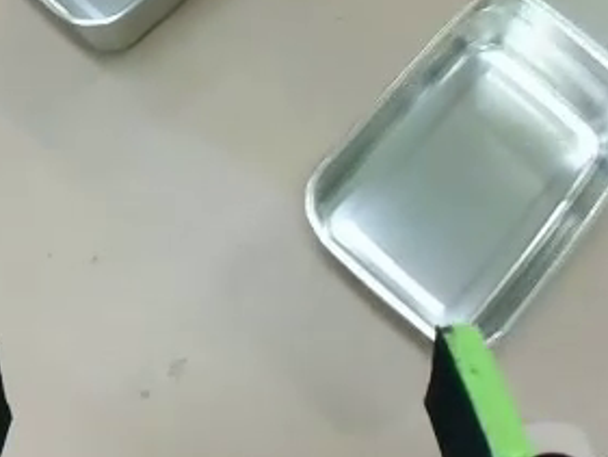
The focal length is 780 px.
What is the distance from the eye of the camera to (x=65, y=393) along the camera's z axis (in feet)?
1.368

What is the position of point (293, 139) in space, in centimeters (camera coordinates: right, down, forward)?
(-0.6, -5.2, 45.6)

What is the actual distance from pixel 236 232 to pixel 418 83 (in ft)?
0.435

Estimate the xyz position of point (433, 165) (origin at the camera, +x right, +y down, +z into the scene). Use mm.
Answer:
(77, -36, 456)

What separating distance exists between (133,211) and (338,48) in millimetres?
158

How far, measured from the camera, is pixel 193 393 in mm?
421

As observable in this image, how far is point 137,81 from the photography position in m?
0.459

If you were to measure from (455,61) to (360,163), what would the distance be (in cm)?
8.8

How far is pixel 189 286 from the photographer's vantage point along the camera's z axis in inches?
17.09

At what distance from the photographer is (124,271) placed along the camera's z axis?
0.434 m

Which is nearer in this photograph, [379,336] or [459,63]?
[379,336]

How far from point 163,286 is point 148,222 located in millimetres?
39

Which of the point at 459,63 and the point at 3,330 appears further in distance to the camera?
the point at 459,63

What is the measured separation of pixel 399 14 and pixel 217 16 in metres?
0.114

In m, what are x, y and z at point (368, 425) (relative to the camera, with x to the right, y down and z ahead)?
(0.037, 0.108, 0.422)

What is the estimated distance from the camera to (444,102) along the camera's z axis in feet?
1.519

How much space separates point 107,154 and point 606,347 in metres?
0.317

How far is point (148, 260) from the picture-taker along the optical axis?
43.6cm

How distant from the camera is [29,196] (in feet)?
1.443

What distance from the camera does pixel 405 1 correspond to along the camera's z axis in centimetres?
47.9
